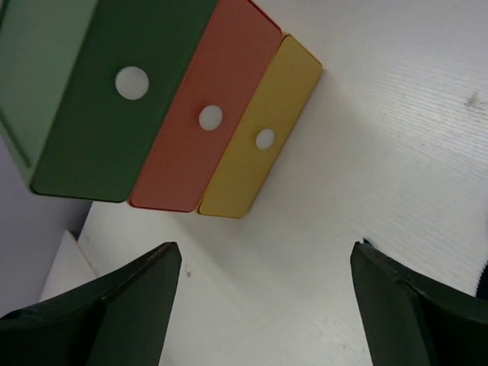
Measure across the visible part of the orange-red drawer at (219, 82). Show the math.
True size ≈ 18.7 cm
Opposite edges: (156, 208), (257, 8)
Size in the image = √((257 − 156)² + (208 − 8)²) = 224 px
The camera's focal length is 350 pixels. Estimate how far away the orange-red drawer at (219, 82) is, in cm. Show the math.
Distance from the camera = focal length × true size ÷ size in the image = 350 × 18.7 ÷ 224 = 29.2 cm
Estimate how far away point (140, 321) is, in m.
0.104
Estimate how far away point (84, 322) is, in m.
0.074
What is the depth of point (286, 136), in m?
0.375
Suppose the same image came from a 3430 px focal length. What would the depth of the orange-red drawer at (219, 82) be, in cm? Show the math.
Distance from the camera = focal length × true size ÷ size in the image = 3430 × 18.7 ÷ 224 = 286.3 cm
